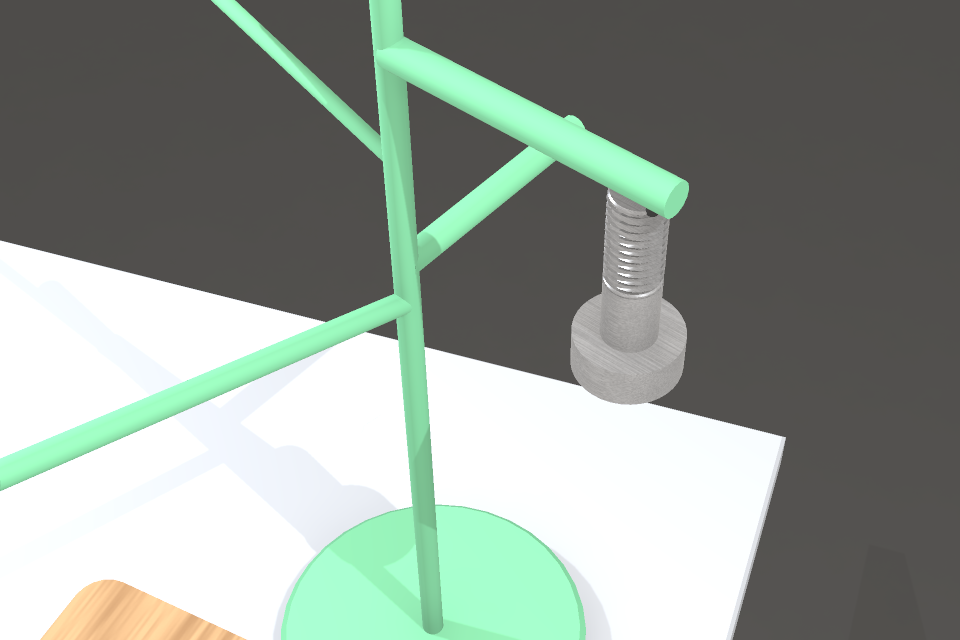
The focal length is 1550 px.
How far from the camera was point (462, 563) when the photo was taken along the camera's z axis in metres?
0.780

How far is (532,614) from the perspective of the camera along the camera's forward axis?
75.9 centimetres

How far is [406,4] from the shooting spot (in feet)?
7.768

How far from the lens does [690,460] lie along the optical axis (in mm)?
842

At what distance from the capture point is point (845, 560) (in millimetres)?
1665

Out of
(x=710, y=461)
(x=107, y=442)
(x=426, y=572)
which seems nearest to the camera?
(x=107, y=442)

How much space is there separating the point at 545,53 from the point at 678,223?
1.317 ft

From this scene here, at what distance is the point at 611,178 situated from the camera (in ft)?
1.483

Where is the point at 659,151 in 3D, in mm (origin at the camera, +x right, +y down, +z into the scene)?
(247, -232, 2125)

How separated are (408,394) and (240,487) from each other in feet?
0.805

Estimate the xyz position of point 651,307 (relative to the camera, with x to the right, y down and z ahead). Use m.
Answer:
(0.054, -0.004, 0.489)

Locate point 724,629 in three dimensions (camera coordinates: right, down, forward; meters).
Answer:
(0.122, 0.154, 0.770)

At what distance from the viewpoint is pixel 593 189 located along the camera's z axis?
2075 mm

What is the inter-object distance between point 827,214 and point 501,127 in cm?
162.5

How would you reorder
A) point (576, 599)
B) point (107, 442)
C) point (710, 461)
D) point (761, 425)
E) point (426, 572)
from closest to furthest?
point (107, 442) < point (426, 572) < point (576, 599) < point (710, 461) < point (761, 425)

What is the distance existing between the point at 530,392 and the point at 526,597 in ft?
0.485

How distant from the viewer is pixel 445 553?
0.784 m

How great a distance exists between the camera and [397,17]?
0.487 metres

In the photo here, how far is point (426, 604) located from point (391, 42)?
1.078 ft

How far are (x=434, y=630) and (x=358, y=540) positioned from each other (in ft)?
0.225

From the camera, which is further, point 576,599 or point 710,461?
point 710,461

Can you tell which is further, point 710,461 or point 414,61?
point 710,461
